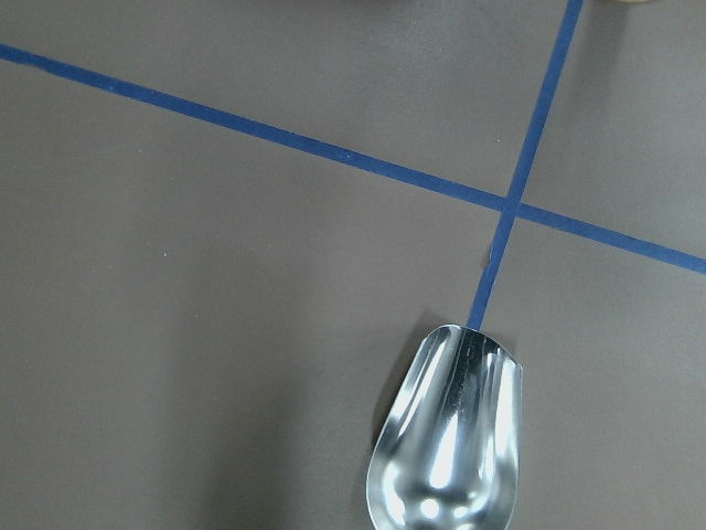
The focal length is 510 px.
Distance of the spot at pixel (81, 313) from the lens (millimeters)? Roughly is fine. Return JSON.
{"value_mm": 353}
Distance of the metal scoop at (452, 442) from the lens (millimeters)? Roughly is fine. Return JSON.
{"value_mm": 336}
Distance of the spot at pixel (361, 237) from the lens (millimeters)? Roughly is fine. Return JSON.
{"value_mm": 355}
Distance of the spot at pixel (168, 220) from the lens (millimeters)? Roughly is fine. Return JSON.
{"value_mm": 353}
